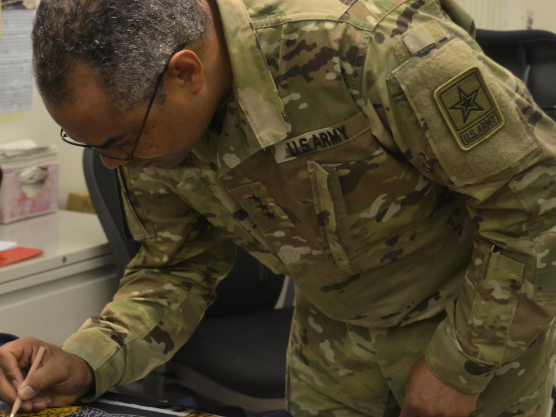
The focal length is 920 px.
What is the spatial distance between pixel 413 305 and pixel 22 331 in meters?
1.22

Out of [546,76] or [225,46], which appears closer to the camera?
[225,46]

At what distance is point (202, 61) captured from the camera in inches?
43.9

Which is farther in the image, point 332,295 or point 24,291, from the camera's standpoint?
point 24,291

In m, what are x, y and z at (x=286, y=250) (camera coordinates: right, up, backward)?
(0.01, -0.06, -1.34)

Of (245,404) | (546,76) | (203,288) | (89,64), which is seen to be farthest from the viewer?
(546,76)

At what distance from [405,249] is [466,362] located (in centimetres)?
19

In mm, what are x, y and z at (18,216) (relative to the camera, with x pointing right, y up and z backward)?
(-774, -24, -2733)

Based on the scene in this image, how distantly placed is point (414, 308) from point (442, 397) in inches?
6.1

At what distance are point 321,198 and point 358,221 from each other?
0.22ft

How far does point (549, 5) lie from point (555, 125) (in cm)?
578

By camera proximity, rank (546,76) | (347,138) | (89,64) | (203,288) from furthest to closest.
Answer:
(546,76) > (203,288) > (347,138) > (89,64)

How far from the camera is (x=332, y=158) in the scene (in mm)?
1216

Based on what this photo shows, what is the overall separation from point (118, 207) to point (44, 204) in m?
0.56

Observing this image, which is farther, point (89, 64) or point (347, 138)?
point (347, 138)

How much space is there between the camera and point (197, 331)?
2.40 m

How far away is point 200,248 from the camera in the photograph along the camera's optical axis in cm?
148

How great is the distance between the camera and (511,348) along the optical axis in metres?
1.25

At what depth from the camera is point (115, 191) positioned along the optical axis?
2.41 meters

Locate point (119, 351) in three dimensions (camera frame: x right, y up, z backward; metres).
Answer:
(-0.23, -0.21, -1.34)

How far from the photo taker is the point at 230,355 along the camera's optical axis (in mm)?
2280

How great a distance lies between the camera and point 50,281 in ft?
7.73

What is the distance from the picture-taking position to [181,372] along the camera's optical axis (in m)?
2.36
